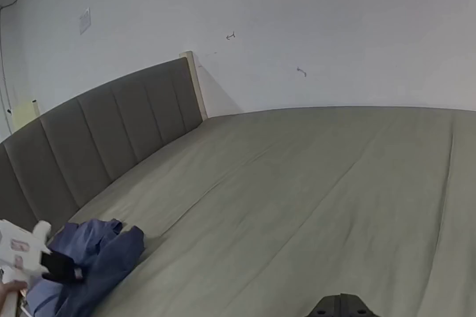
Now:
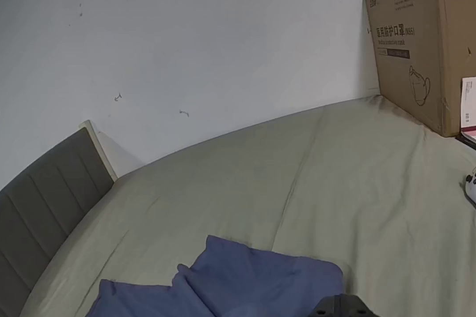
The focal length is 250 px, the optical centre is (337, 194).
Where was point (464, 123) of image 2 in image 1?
out of view
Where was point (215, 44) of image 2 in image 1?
[354, 9]
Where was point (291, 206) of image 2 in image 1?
[445, 223]
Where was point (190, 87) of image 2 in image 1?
[316, 47]
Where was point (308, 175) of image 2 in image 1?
[458, 190]
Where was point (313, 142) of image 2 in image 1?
[453, 150]
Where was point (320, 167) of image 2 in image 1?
[469, 184]
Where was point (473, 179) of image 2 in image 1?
out of view
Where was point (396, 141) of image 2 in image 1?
out of view
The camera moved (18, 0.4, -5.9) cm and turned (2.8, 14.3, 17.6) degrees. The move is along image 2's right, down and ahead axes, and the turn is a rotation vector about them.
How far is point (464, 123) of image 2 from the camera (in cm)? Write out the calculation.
Match in image 1: out of view, so can't triangulate
Estimated depth ≈ 61.5 cm
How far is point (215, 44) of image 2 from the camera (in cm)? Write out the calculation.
Match in image 1: (354, 9)
Lens distortion: too large to triangulate
Estimated depth ≈ 88.5 cm
